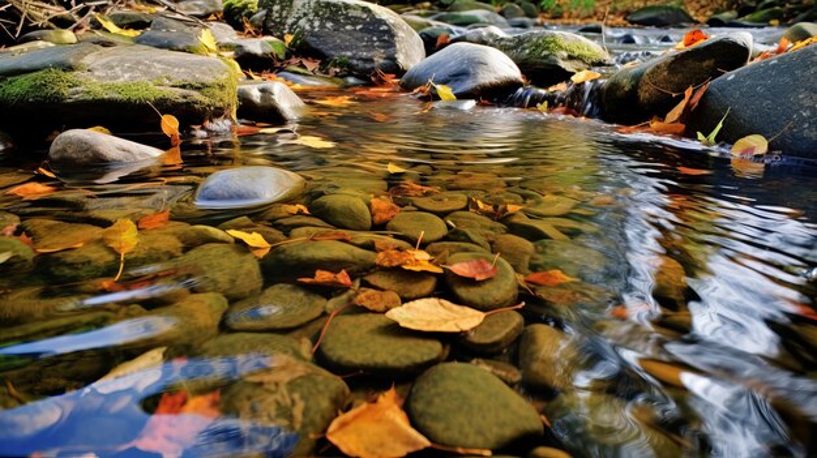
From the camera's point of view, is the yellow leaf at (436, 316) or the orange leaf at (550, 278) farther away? orange leaf
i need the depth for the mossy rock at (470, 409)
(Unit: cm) 49.8
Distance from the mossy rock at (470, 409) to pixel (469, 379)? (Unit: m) 0.032
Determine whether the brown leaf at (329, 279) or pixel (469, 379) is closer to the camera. pixel (469, 379)
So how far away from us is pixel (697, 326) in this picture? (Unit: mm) 631
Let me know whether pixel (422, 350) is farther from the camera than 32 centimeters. yep
